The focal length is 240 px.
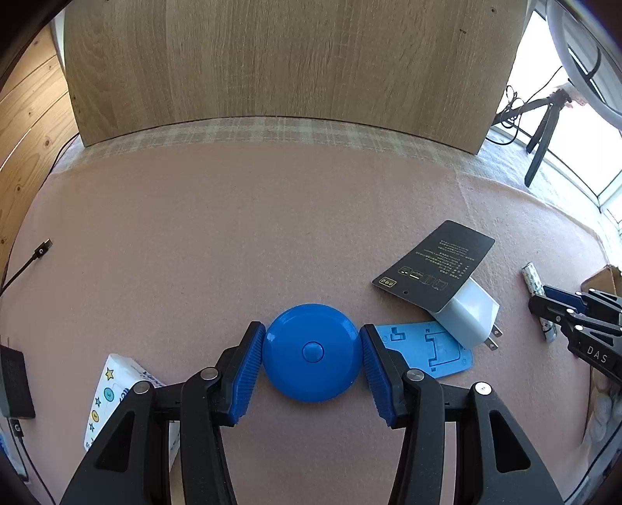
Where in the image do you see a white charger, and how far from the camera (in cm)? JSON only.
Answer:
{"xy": [469, 312], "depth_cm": 11.4}

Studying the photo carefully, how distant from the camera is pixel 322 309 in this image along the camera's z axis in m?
0.11

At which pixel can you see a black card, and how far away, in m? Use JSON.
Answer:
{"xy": [435, 264], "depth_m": 0.138}

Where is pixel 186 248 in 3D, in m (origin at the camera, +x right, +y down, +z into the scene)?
(-0.084, -0.011, 0.143)

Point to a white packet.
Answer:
(113, 392)

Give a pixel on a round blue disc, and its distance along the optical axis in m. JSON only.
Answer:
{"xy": [311, 351], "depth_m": 0.102}

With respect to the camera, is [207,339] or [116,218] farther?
[116,218]

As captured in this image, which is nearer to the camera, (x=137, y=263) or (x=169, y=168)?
(x=137, y=263)

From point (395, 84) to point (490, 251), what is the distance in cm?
18.7

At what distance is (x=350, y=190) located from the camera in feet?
0.58

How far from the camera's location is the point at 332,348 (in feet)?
0.34

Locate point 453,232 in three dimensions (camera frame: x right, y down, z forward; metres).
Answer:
(0.108, -0.025, 0.160)

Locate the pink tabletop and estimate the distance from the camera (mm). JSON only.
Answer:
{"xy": [233, 232], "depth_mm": 151}

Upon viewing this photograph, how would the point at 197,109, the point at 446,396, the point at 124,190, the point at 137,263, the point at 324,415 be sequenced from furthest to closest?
the point at 197,109 > the point at 124,190 > the point at 137,263 > the point at 324,415 > the point at 446,396

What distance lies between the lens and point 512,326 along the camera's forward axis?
14.1 centimetres

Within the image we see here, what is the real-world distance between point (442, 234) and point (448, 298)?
0.233ft

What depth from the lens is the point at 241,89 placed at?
0.18 meters

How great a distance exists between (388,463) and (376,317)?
9.3 cm

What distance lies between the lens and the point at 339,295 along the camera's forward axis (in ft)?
0.46

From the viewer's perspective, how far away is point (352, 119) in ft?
0.71

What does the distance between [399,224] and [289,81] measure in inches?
6.82

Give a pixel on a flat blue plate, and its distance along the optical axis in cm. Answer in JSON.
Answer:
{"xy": [439, 349], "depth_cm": 12.5}

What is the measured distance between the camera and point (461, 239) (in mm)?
150
